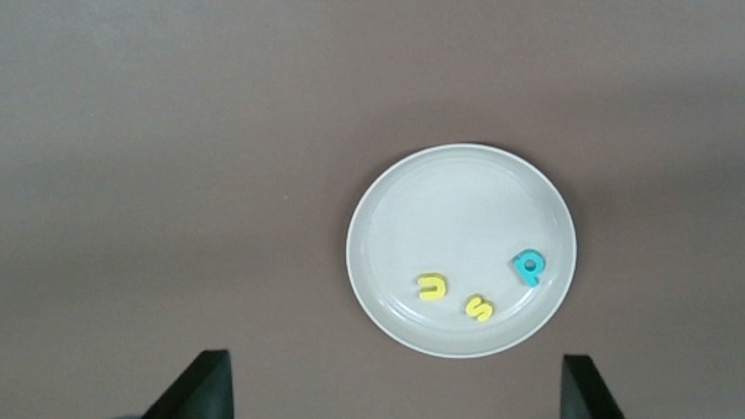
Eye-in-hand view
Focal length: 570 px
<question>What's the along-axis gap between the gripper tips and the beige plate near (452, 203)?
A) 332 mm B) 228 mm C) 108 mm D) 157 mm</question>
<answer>A)</answer>
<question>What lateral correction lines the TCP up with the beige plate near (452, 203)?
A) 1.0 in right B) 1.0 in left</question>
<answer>A)</answer>
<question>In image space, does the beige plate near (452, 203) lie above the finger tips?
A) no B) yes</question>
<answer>B)</answer>
